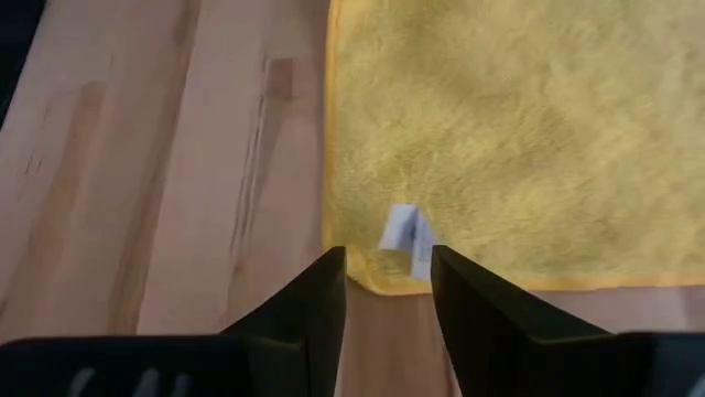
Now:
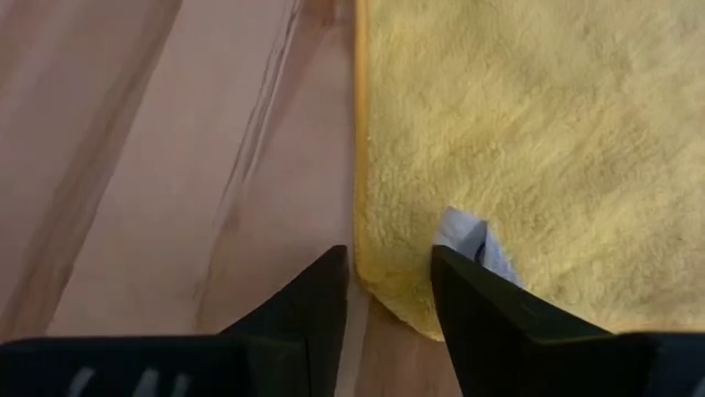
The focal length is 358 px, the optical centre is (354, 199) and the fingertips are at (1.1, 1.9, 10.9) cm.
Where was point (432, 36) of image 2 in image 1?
[383, 67]
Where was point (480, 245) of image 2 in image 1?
[414, 225]
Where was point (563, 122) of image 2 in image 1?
[489, 125]
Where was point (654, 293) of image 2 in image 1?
[557, 257]
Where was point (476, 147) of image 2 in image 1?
[415, 150]
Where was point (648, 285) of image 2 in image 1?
[553, 250]
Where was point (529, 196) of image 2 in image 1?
[456, 186]
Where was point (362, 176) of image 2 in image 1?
[328, 179]
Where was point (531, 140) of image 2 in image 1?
[461, 142]
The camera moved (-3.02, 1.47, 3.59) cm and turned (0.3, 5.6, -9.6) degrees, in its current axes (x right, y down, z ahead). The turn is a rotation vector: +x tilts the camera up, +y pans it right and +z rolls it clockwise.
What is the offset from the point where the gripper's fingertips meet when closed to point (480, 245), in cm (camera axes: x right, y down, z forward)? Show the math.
Same point in image 1: (414, 225)
Lens distortion: small
Corrected for the turn = (414, 225) rotated by (-0.3, -5.6, 9.6) degrees = (373, 233)
Disparity in x = 373 - 480 = -107 px
Pixels from centre = 373 - 354 = 19 px
Depth = (focal length * move right - pixels from centre * move ahead) / disparity = (358 * (-3.02) - 19 * 3.59) / (-107) = (-1081.16 - 68.21) / (-107) = -1149.37 / (-107) = 10.7 cm
Right of the camera = (x - centre x) * depth / focal length = (480 - 354) * 10.7 / 358 = 3.8 cm
Down from the camera = (y - centre y) * depth / focal length = (245 - 199) * 10.7 / 358 = 1.4 cm
Offset = (right, down, depth) - fingertips = (3.8, 1.4, 10.7) - (1.1, 1.9, 10.9) = (2.7, -0.5, -0.2) cm
Between the fingers? maybe
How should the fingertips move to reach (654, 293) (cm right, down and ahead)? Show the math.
Same point in image 1: (557, 257)
Lens distortion: small
Corrected for the turn = (557, 257) rotated by (-0.3, -5.6, 9.6) degrees = (502, 285)
Disparity in x = 502 - 654 = -152 px
Pixels from centre = 502 - 354 = 148 px
Depth = (focal length * move right - pixels from centre * move ahead) / disparity = (358 * (-3.02) - 148 * 3.59) / (-152) = (-1081.16 - 531.32) / (-152) = -1612.48 / (-152) = 10.6 cm
Right of the camera = (x - centre x) * depth / focal length = (654 - 354) * 10.6 / 358 = 8.9 cm
Down from the camera = (y - centre y) * depth / focal length = (293 - 199) * 10.6 / 358 = 2.8 cm
Offset = (right, down, depth) - fingertips = (8.9, 2.8, 10.6) - (1.1, 1.9, 10.9) = (7.8, 0.9, -0.3) cm
Between the fingers? no
